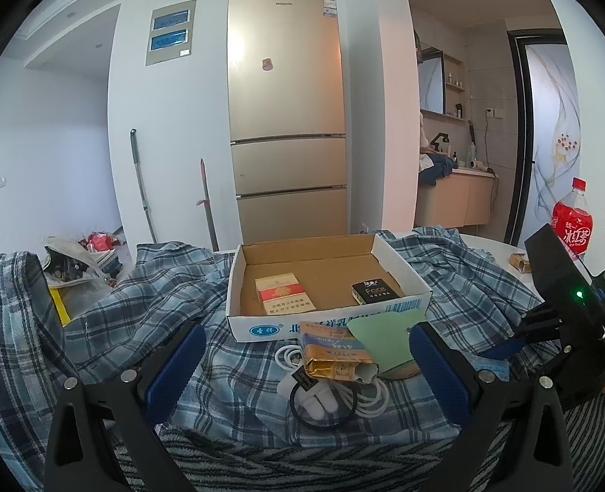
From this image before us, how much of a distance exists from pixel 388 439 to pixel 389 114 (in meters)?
1.356

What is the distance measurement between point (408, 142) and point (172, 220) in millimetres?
1580

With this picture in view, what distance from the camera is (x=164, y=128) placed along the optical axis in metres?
1.266

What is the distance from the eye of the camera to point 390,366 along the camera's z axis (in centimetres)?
18.8

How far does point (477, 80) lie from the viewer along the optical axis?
136.0 cm

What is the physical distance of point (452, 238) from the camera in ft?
1.460

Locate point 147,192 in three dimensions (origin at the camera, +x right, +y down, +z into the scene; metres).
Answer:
(-1.055, -0.371, 1.401)

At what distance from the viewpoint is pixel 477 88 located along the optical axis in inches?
55.40

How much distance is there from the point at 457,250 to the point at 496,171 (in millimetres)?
1870

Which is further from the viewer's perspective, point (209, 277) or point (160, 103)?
point (160, 103)

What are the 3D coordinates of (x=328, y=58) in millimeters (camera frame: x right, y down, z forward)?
(113, -865, 880)

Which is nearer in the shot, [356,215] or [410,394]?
[410,394]

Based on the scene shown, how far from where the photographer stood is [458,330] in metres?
0.243

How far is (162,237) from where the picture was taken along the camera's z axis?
1548mm

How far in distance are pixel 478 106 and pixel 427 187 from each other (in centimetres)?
117.8

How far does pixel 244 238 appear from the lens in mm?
1153

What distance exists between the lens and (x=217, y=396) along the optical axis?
0.598ft

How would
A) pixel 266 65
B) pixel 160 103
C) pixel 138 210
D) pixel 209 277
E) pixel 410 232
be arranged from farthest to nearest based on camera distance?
pixel 138 210 > pixel 160 103 > pixel 266 65 > pixel 410 232 > pixel 209 277

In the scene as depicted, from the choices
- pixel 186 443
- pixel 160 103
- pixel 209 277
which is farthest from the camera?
pixel 160 103

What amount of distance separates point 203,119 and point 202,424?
158.9 centimetres

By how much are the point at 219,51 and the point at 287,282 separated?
1.615 m

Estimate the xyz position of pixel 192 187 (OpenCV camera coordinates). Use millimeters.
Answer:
(-725, -390, 1466)

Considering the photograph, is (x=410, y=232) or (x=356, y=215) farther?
(x=356, y=215)
